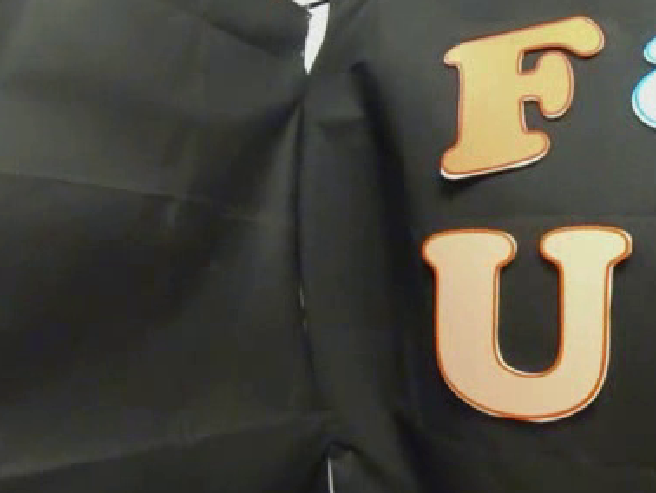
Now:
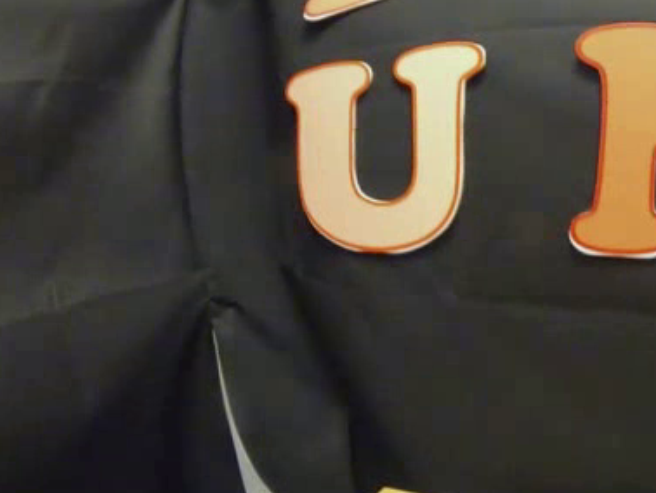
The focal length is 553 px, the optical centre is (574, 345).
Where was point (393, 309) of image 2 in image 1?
[526, 469]
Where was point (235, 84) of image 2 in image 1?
[354, 224]
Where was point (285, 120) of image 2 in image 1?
[415, 275]
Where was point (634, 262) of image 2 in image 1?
out of view
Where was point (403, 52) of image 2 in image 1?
[549, 230]
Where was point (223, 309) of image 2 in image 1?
[341, 452]
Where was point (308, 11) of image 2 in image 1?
[444, 167]
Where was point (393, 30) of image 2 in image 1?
[533, 200]
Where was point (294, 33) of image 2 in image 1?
[428, 188]
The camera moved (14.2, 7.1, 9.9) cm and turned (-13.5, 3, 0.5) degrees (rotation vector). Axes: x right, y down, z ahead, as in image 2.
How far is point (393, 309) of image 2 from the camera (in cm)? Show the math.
Same point in image 1: (526, 469)
Lens distortion: too large to triangulate
Depth ≈ 75.4 cm
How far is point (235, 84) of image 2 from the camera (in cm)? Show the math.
Same point in image 1: (354, 224)
Lens distortion: too large to triangulate
Depth ≈ 72.4 cm
